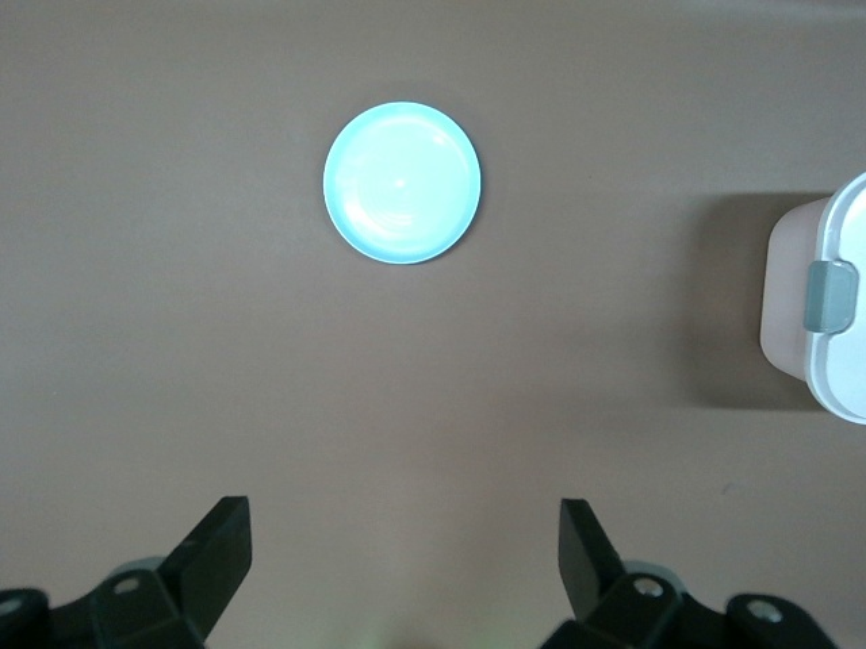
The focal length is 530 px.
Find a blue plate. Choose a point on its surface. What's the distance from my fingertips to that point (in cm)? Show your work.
Where the fingertips would meet: pixel (404, 528), depth ≈ 16.4 cm
Blue plate: pixel (401, 168), depth ≈ 62.1 cm
Ahead = object depth - fingertip depth = 62.1 - 16.4 = 45.7 cm
Right of the fingertips ≈ -3.2 cm
Down from the fingertips ≈ -25.4 cm
Total distance = √(ahead² + right² + down²) = √(45.7² + (-3.2)² + (-25.4)²) = 52.4 cm
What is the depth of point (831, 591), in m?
0.661
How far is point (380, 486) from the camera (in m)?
0.681
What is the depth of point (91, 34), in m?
0.630
